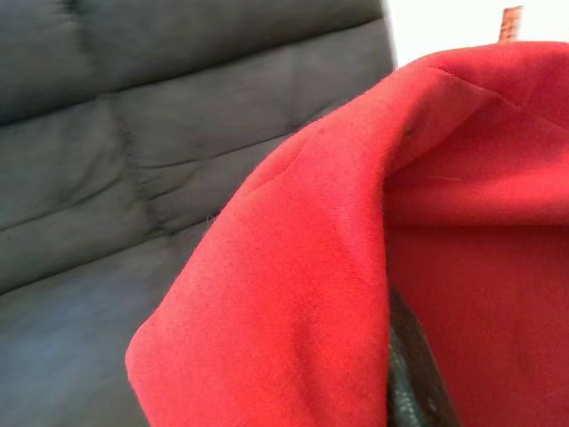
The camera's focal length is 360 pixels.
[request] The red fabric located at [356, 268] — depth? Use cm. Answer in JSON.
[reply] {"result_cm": 6.1}
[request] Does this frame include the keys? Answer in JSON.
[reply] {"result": false}
